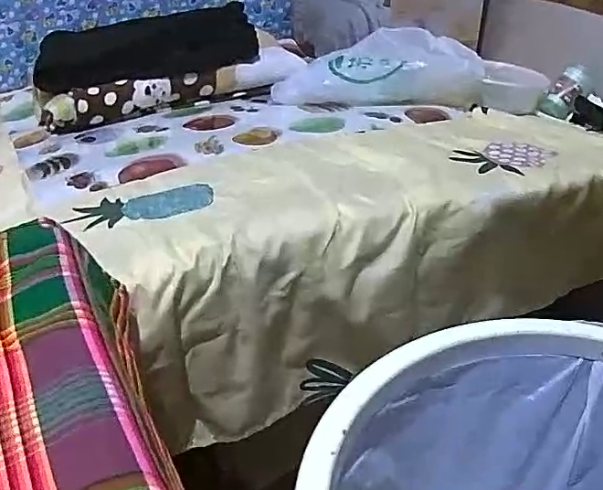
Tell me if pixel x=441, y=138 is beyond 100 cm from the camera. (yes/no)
no
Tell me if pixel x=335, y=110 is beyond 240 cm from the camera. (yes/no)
no
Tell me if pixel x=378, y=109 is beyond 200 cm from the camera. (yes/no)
no
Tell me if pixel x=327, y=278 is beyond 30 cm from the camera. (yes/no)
yes
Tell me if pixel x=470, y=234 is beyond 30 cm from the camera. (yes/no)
yes
